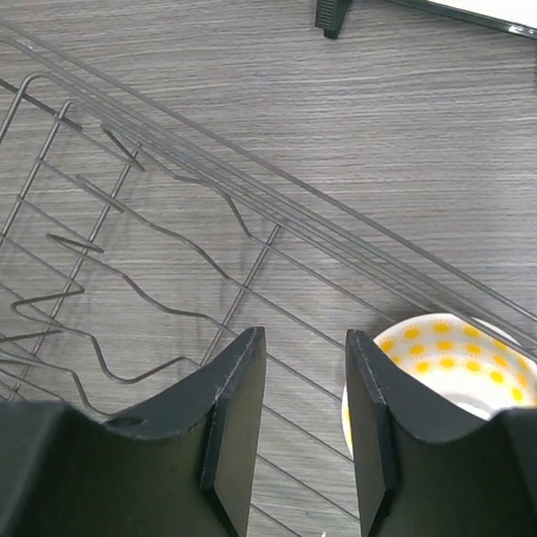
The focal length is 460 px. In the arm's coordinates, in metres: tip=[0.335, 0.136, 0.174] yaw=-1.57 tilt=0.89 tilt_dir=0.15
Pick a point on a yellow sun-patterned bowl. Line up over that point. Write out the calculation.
Yellow sun-patterned bowl: at (473, 369)
Spot straight below the gripper: (350, 310)
Gap right in the image ≈ 0.074 m
Gap up in the image ≈ -0.031 m
Image right, in the arm's axes = (cos(yaw), sin(yaw)) = (cos(-1.57), sin(-1.57)) = (0.001, -1.000)
Image up, in the arm's axes = (-sin(yaw), cos(yaw)) = (1.000, 0.001)
Move = gap right × image right + gap up × image up = 0.074 × (0.001, -1.000) + (-0.031) × (1.000, 0.001) = (-0.031, -0.074) m
New position = tip + move = (0.335, 0.136) + (-0.031, -0.074) = (0.304, 0.062) m
Distance to move = √((-0.031)² + (-0.074)²) = 0.080 m
Lined up already (within 0.02 m)? 0.080 ≥ 0.02, so no
